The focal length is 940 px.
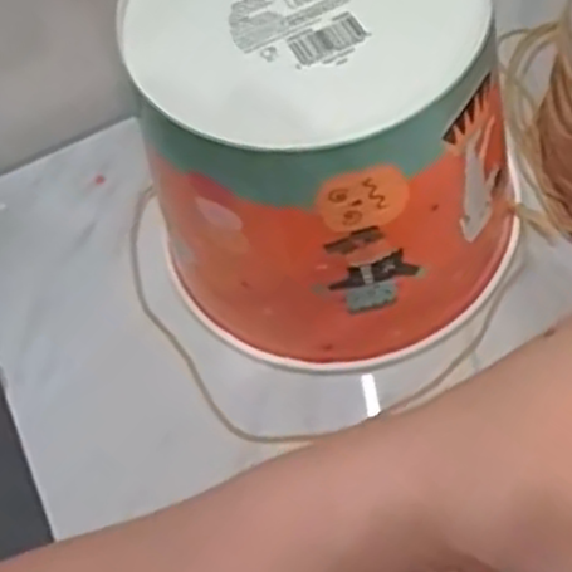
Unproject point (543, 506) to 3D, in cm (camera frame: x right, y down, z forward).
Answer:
(5.5, 4.6, 20.0)

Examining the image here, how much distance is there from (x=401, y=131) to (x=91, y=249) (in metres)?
0.200

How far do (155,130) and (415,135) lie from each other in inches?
3.50

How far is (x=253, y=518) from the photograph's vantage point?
0.865 ft

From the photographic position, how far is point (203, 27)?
326 mm

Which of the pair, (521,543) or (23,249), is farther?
(23,249)

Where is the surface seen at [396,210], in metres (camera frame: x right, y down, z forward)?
(0.038, -0.026, 0.320)

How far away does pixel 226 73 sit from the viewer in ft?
1.040

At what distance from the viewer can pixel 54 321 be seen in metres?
0.430

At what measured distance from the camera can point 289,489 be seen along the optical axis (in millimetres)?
257

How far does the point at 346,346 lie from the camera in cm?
38.9

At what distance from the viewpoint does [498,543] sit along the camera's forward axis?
0.209 meters

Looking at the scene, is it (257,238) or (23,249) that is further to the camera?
(23,249)

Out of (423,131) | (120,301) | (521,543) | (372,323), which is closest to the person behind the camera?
(521,543)

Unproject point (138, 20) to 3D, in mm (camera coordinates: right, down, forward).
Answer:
(-52, -93, 326)

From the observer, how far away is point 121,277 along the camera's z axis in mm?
429

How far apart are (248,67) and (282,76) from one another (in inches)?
0.50

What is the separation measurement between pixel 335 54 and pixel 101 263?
17.3 centimetres

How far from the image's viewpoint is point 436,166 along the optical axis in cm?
31.5

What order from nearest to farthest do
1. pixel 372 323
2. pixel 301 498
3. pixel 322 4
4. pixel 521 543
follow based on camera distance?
pixel 521 543, pixel 301 498, pixel 322 4, pixel 372 323

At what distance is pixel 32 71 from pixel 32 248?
0.087m

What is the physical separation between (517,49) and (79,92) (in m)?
0.222

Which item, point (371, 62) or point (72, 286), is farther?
point (72, 286)
